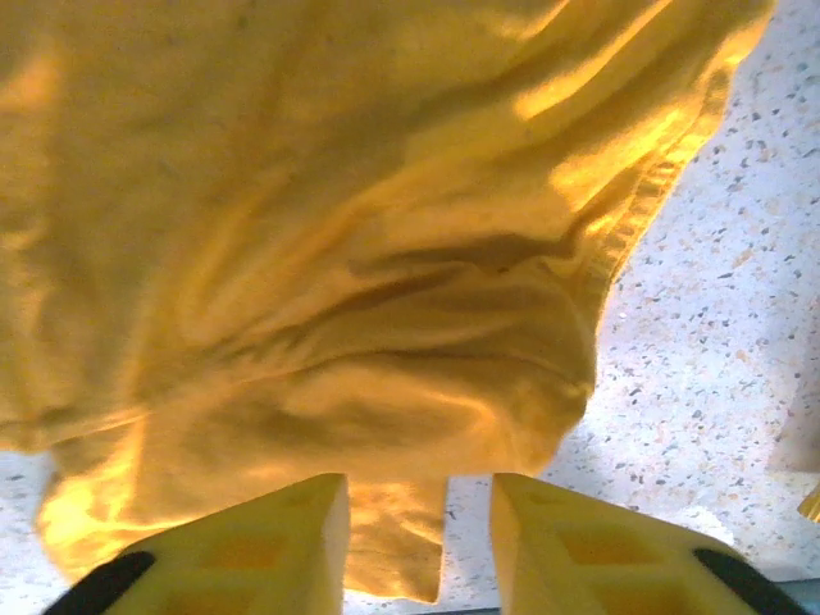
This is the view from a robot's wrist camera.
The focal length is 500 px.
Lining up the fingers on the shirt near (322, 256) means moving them 3.1 centimeters to the left and 1.6 centimeters up.
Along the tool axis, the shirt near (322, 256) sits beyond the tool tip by 8.7 centimeters.
